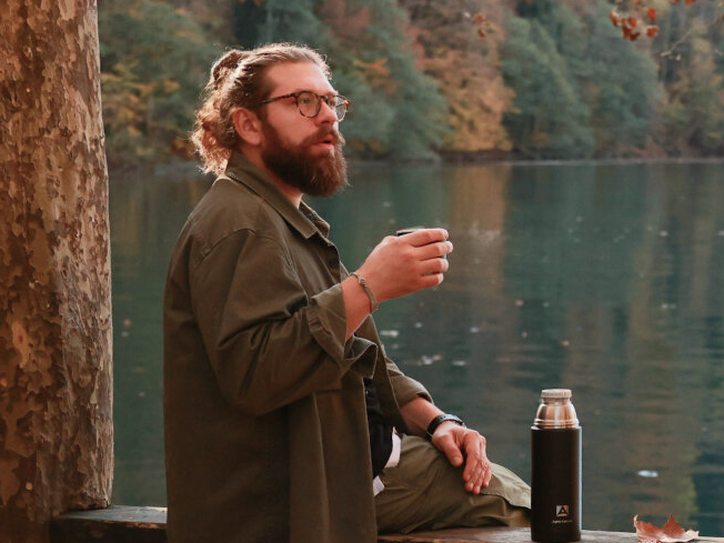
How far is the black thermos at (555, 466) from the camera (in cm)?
405.9
